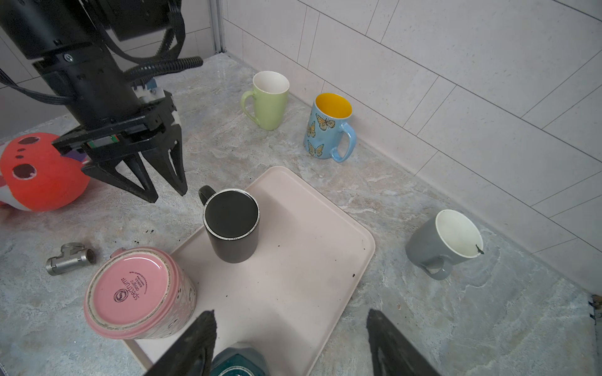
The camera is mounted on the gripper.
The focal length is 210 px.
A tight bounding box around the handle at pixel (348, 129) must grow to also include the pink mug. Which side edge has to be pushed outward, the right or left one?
left

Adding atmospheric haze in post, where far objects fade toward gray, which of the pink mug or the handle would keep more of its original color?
the pink mug

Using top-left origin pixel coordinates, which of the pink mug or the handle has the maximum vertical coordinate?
the pink mug

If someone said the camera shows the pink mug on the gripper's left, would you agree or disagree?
agree

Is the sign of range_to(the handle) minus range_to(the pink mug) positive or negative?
positive

